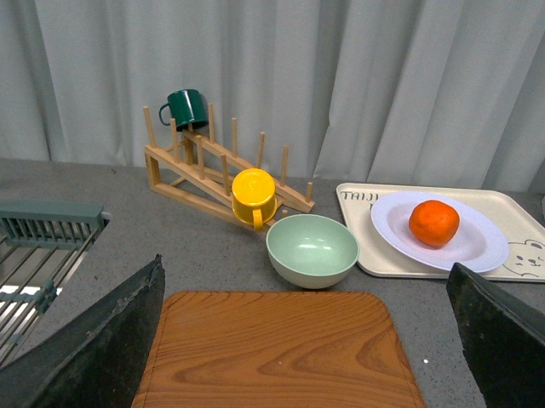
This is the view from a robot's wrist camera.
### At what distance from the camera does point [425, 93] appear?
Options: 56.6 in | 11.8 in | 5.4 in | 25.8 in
25.8 in

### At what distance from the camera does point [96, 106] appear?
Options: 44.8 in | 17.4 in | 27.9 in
27.9 in

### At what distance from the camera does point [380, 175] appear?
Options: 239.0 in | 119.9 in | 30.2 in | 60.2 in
30.2 in

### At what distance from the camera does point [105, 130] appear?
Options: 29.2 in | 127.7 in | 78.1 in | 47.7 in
29.2 in

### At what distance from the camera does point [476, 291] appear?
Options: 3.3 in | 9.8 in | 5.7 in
3.3 in

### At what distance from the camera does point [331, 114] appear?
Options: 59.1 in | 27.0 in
27.0 in

